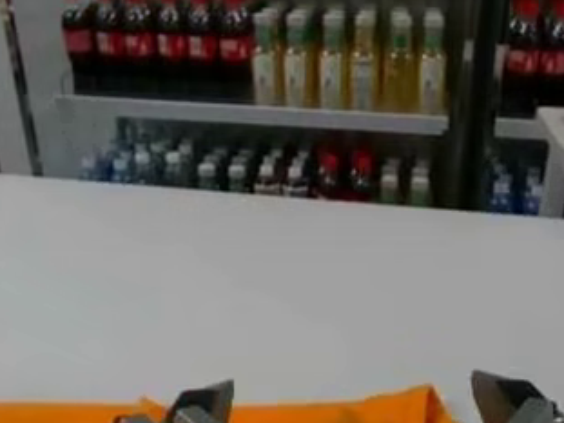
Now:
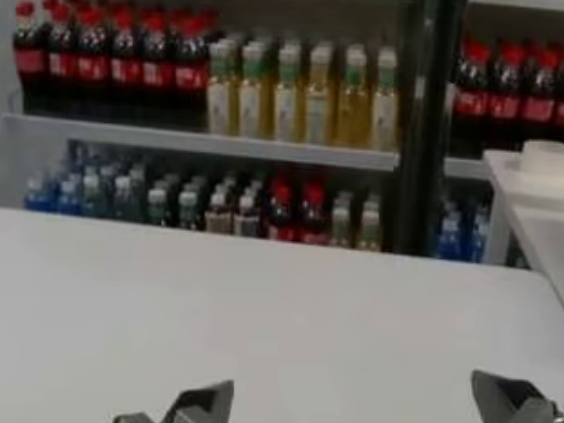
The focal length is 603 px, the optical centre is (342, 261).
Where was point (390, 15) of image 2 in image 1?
out of view
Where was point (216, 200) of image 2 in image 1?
[264, 172]
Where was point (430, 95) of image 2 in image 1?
[479, 56]
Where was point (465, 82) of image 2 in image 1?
[514, 39]
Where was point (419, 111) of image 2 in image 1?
[468, 73]
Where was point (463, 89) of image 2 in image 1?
[513, 47]
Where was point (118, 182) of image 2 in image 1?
[168, 157]
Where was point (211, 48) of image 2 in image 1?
[254, 18]
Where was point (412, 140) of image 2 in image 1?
[461, 103]
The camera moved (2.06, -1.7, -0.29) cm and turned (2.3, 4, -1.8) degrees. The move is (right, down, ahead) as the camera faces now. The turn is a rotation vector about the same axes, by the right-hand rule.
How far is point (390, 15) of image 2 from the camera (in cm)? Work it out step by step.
In image 1: out of view, so can't triangulate
Depth ~ 151.1 cm
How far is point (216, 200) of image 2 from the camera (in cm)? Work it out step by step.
In image 1: (264, 172)
Lens distortion: small
Without the rotation = (264, 172) rotated by (-2.3, -4, 1.8) degrees = (224, 193)
Parallax in x = 224 - 216 = 8 px, too small to triangulate
Depth ~ 138.6 cm
